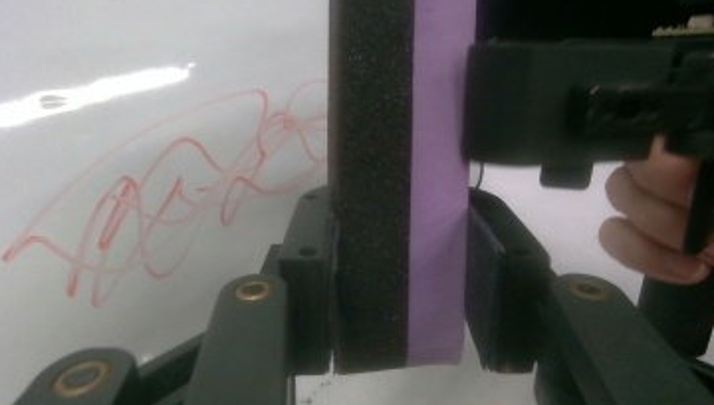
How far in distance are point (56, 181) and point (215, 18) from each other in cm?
10.0

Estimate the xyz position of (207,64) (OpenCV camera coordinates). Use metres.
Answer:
(-0.068, -0.062, 0.192)

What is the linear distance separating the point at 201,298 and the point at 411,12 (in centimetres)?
14.5

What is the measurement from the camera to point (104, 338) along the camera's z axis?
151mm

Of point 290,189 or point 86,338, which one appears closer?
point 86,338

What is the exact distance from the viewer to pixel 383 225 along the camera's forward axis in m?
0.08

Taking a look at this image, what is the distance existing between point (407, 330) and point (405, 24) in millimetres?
56

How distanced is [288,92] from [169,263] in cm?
10.3

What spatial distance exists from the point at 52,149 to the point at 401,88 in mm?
136

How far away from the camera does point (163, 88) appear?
0.582 ft

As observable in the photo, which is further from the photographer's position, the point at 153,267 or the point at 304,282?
the point at 153,267

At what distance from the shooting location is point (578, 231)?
34.7cm

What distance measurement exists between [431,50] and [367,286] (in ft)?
0.14

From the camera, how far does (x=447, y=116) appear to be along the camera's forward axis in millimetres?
77

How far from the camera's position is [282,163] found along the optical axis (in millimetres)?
211

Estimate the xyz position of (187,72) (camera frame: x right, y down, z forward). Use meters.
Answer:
(-0.074, -0.057, 0.185)

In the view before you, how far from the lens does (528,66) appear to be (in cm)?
7.6

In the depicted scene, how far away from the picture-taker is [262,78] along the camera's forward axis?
21.1 cm

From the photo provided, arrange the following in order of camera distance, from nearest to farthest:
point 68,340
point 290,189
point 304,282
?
point 304,282
point 68,340
point 290,189

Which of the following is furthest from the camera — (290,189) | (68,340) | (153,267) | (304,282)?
(290,189)

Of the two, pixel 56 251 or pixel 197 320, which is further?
pixel 197 320

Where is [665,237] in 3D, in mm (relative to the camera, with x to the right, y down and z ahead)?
(119, 13, 166)

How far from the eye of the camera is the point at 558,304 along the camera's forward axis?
6.3 cm
